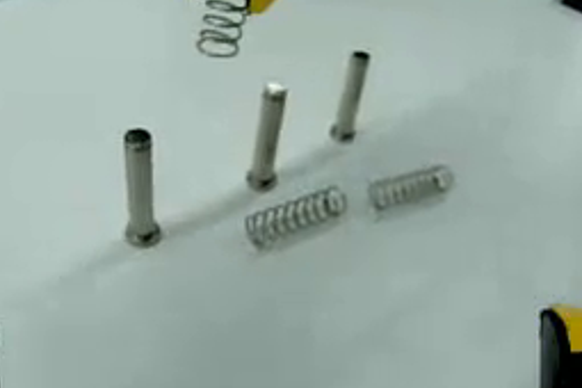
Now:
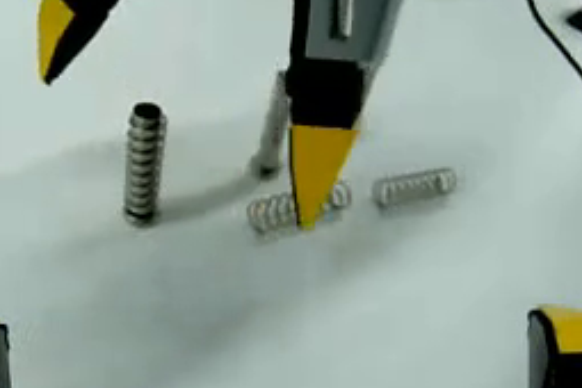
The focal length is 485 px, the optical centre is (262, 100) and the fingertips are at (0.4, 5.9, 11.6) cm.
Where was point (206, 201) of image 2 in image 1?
[205, 218]
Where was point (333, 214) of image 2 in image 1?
[330, 221]
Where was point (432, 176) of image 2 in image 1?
[428, 176]
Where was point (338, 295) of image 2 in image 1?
[342, 301]
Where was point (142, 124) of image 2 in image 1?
[135, 148]
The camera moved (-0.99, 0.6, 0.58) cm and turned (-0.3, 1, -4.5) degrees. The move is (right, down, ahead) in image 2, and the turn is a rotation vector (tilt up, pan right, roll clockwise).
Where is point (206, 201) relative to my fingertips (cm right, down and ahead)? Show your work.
Match in image 1: (205, 218)
Lens distortion: small
Without the rotation = (205, 218) rotated by (0.3, -1, 4.5) degrees = (187, 210)
Shift in x = 187 - 206 = -19 px
Pixels from centre = 187 - 262 = -75 px
Depth = (focal length × move right - pixels from centre × move ahead) / shift = (485 × (-0.99) - (-75) × 0.58) / (-19) = (-480.15 - (-43.5)) / (-19) = -436.65 / (-19) = 23.0 cm
Right of the camera = (x - centre x) × depth / focal length = (206 - 262) × 23.0 / 485 = -2.7 cm
Down from the camera = (y - centre y) × depth / focal length = (201 - 100) × 23.0 / 485 = 4.8 cm
Offset = (right, down, depth) - fingertips = (-2.7, 4.8, 23.0) - (0.4, 5.9, 11.6) = (-3.1, -1.1, 11.4) cm
Would closing now pinch that exact spot? no
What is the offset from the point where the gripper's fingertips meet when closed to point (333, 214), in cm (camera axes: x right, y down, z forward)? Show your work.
Match in image 1: (330, 221)
Lens distortion: small
Without the rotation = (330, 221) rotated by (0.3, -1, 4.5) degrees = (312, 223)
Shift in x = 312 - 333 = -21 px
Pixels from centre = 312 - 262 = 50 px
Depth = (focal length × move right - pixels from centre × move ahead) / shift = (485 × (-0.99) - 50 × 0.58) / (-21) = (-480.15 - 29) / (-21) = -509.15 / (-21) = 24.2 cm
Right of the camera = (x - centre x) × depth / focal length = (333 - 262) × 24.2 / 485 = 3.5 cm
Down from the camera = (y - centre y) × depth / focal length = (214 - 100) × 24.2 / 485 = 5.7 cm
Offset = (right, down, depth) - fingertips = (3.5, 5.7, 24.2) - (0.4, 5.9, 11.6) = (3.1, -0.2, 12.6) cm
Would closing now pinch that exact spot? no
